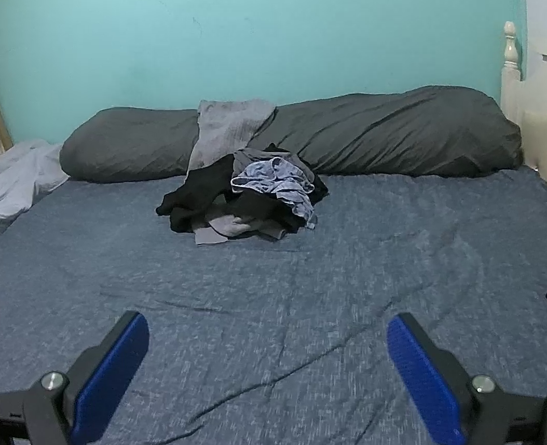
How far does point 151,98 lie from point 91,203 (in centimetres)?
57.4

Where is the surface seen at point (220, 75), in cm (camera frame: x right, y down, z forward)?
(-21.6, -60.9, 121.1)

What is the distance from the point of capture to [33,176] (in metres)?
1.122

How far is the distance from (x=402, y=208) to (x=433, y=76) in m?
0.652

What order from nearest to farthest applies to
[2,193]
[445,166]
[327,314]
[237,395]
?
[237,395], [327,314], [445,166], [2,193]

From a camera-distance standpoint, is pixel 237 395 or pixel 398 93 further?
pixel 398 93

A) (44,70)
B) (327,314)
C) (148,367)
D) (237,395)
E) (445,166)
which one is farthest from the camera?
(44,70)

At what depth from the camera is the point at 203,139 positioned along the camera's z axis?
1049 mm

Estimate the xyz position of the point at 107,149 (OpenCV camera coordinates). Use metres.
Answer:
(-0.650, -0.290, 1.107)

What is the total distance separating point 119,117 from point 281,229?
2.939ft

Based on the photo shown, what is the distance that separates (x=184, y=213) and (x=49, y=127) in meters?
1.324

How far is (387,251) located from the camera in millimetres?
694

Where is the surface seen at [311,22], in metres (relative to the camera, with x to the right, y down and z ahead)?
(0.149, -0.771, 1.048)

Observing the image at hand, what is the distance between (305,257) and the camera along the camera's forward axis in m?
0.710

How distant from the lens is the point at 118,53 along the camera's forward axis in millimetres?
1199

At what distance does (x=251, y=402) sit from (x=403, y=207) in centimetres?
65.0

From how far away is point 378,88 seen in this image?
1136 millimetres

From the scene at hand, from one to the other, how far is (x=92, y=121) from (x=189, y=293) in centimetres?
97.9

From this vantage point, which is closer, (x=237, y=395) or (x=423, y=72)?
(x=237, y=395)

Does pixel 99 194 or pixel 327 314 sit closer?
pixel 327 314

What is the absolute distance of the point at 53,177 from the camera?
1.187 m

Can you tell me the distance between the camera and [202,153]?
1.030m

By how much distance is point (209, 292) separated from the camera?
0.633 metres
